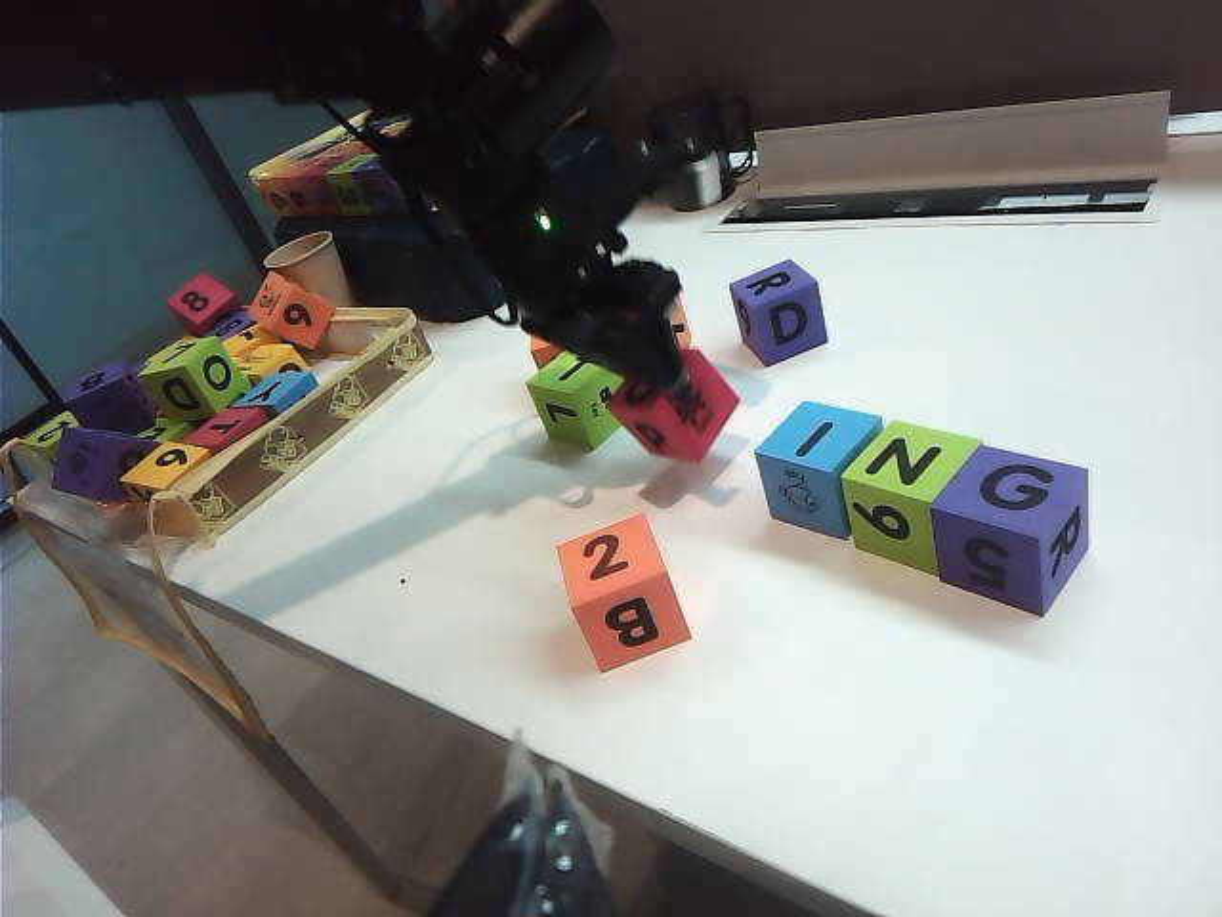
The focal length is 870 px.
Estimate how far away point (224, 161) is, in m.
3.024
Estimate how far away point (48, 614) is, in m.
2.125
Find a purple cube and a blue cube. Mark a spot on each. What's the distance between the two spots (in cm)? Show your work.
Purple cube: pixel (1012, 526), depth ~ 37.7 cm
Blue cube: pixel (816, 465), depth ~ 44.7 cm
Offset in the image plane ~ 7.4 cm
Depth offset = 44.7 - 37.7 = 7.0 cm
Total distance = sqrt(offset in the image plane**2 + depth offset**2) = sqrt(7.4**2 + 7.0**2) = 10.2 cm
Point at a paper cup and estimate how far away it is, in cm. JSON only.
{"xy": [306, 270], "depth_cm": 89.3}
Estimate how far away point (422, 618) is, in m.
0.525
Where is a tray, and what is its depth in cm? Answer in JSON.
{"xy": [287, 444], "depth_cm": 71.2}
